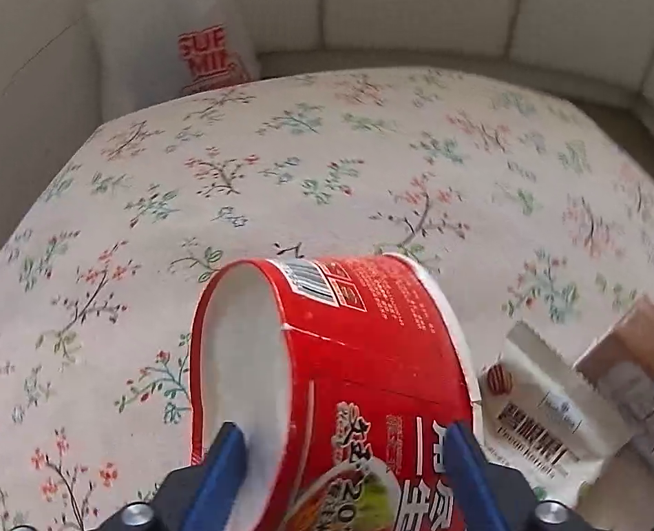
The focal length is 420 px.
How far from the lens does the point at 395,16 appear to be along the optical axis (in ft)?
2.507

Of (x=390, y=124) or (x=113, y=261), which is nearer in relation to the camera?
(x=113, y=261)

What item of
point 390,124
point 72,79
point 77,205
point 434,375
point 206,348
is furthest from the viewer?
point 72,79

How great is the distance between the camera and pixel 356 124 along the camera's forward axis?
31.7cm

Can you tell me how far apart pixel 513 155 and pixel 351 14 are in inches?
25.28

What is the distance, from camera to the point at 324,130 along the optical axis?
0.311 metres

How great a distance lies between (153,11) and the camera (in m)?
0.543

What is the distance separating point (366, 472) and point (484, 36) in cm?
95.4

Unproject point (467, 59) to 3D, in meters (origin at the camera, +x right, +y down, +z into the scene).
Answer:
(0.304, -0.474, 0.843)

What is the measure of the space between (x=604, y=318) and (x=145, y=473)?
25.1 centimetres

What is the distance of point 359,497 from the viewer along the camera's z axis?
0.296ft

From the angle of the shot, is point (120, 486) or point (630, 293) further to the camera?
point (630, 293)

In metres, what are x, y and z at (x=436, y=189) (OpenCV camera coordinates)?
(0.070, -0.050, 0.265)

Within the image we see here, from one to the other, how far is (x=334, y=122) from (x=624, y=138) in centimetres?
87.9

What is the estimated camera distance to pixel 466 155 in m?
0.290

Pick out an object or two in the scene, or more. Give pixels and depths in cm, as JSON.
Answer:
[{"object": "white barcoded wrapper", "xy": [546, 414], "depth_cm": 15.6}, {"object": "red instant-noodle bowl", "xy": [353, 394], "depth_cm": 9.5}]

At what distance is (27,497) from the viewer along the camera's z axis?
0.483ft

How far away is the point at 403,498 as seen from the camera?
95 mm
